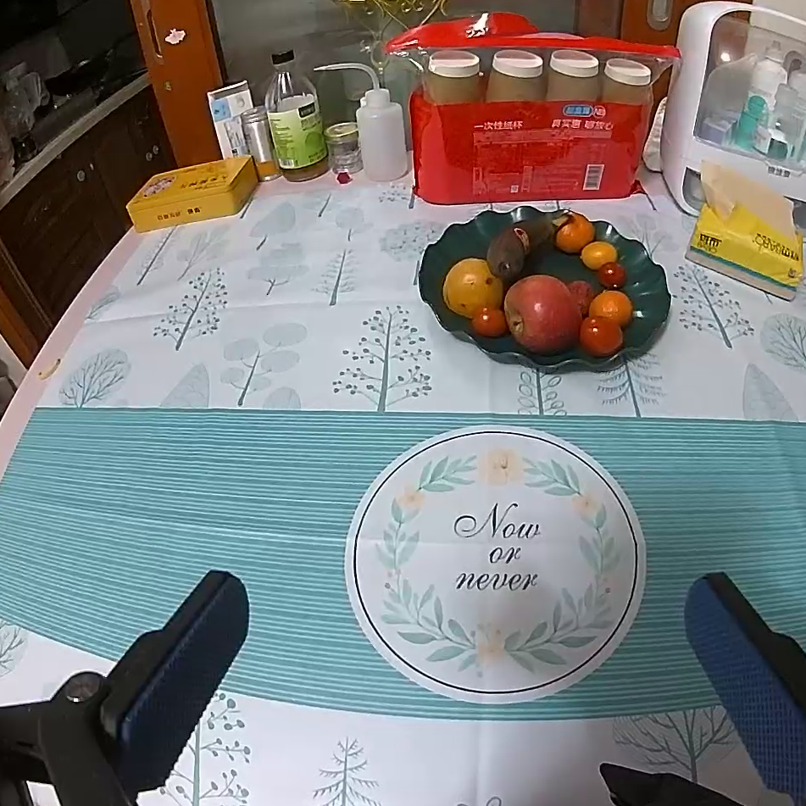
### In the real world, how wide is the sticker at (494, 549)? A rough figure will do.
20 centimeters

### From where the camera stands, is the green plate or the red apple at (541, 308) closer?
the red apple

